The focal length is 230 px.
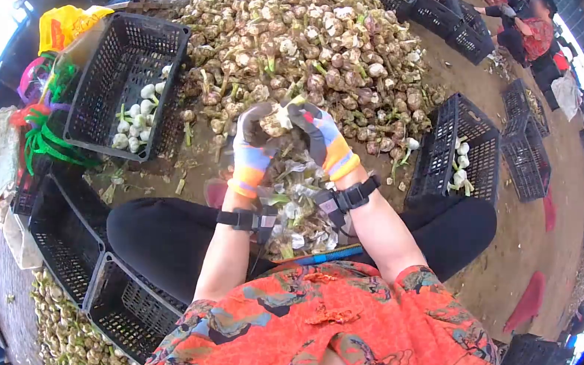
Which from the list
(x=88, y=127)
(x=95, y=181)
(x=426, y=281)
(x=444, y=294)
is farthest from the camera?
(x=95, y=181)

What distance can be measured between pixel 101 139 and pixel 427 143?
4.074ft

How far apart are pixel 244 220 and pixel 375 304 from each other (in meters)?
0.245

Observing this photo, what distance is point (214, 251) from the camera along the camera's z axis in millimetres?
348

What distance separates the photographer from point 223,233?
14.28 inches

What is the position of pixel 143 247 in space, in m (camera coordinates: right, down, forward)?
(-0.258, 0.117, 0.328)

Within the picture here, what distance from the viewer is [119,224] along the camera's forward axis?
30.7 cm

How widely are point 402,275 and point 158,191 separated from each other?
0.759 m

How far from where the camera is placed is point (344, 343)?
174 millimetres

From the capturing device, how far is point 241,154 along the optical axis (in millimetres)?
375

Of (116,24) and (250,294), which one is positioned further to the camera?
(116,24)

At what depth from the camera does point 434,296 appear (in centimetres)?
21.6

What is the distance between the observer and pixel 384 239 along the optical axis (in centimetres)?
33.5

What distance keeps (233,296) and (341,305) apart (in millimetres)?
133

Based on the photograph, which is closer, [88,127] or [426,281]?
[426,281]

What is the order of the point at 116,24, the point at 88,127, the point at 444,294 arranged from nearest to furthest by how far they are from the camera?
the point at 444,294 → the point at 116,24 → the point at 88,127

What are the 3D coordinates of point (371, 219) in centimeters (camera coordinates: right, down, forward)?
(12.9, 6.1, 35.1)

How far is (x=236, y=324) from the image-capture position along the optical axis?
0.704 feet

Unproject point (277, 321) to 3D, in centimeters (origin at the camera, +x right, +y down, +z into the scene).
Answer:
(-1.4, 15.4, 21.8)

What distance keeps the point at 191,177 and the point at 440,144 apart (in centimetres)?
89.7

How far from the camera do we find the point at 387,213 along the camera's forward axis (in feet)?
1.109

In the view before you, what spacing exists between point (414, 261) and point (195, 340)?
328 millimetres

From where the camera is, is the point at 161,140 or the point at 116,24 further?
the point at 161,140
